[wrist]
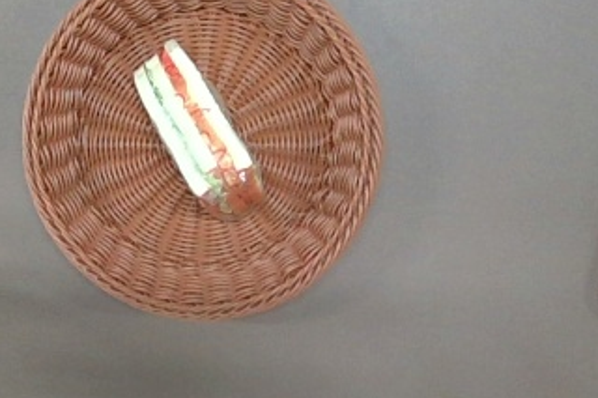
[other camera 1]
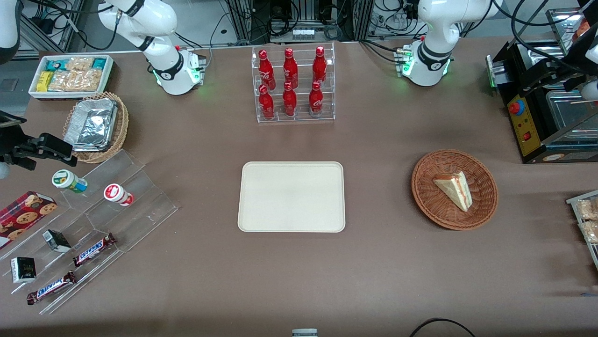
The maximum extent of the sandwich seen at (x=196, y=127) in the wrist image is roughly 14.3 cm.
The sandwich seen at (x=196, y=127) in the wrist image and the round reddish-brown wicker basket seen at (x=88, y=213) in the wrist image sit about 15.1 cm from each other.
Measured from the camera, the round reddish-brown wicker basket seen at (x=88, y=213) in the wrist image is 64.2 cm away.
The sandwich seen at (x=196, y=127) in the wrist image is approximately 5.0 cm in width.
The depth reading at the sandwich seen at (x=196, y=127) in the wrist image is 53.9 cm.
